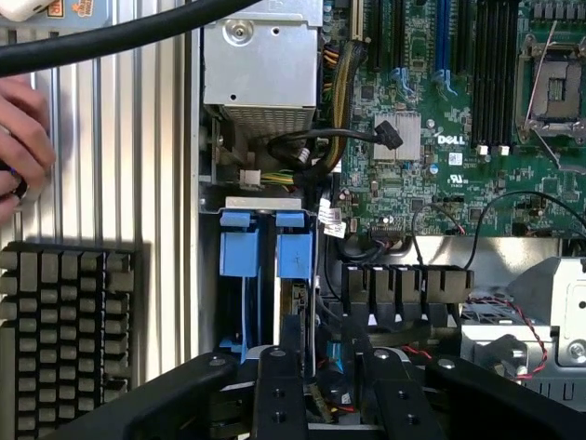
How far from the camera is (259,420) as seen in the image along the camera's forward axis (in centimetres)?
7.4

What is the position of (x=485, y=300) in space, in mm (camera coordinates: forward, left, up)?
(347, -184, -77)

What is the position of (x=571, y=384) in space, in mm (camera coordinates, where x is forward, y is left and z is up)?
(284, -221, -131)

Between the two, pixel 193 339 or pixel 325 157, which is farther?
pixel 325 157

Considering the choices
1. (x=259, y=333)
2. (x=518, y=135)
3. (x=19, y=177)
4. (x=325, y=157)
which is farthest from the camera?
(x=518, y=135)

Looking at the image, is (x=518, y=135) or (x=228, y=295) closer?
(x=228, y=295)

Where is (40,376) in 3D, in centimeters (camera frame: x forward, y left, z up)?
(34.3, 24.1, -14.9)

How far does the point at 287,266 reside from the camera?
0.716 ft

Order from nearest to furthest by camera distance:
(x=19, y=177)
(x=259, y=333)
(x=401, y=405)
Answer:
(x=401, y=405) → (x=259, y=333) → (x=19, y=177)

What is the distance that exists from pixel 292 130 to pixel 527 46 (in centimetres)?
25.9

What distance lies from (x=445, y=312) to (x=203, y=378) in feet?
0.79

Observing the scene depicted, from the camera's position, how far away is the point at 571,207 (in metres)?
0.36

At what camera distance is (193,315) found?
0.21 meters

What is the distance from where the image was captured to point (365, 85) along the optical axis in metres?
0.35

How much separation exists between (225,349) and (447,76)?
11.95 inches

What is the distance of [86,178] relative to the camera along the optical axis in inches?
14.63

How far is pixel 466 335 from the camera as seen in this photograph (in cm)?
28.2

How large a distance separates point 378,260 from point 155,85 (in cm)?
28.2

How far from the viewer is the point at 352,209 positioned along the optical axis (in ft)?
1.17

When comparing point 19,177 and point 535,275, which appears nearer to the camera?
point 535,275

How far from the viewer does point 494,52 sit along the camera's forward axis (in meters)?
0.35

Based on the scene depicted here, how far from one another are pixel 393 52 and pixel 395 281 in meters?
0.21

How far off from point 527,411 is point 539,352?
0.25 m
